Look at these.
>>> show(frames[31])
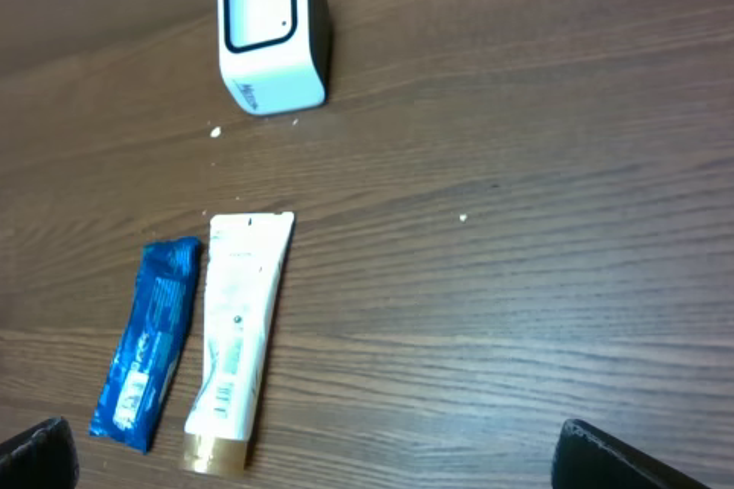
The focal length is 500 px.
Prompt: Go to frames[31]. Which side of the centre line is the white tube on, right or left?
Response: Left.

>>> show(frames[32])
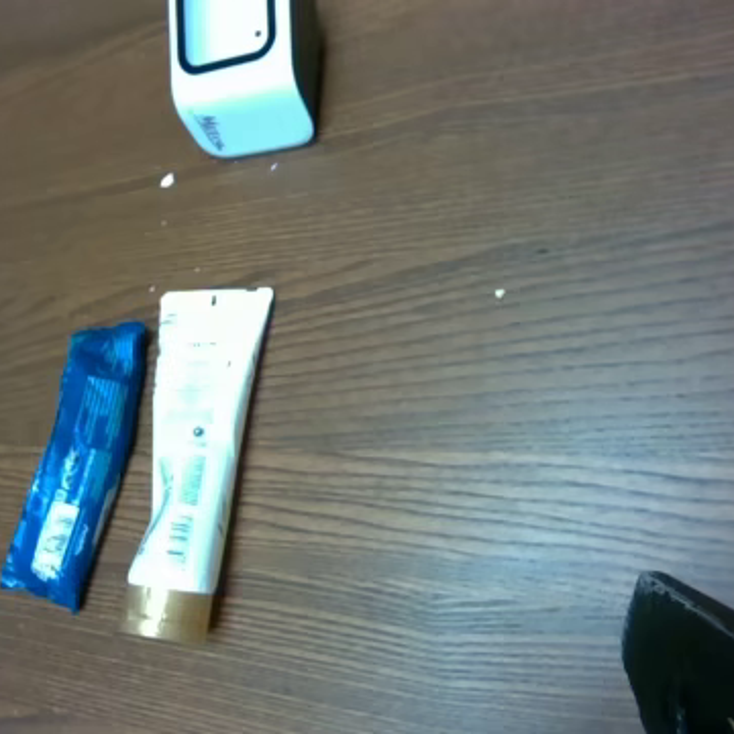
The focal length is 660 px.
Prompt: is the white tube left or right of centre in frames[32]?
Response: Left.

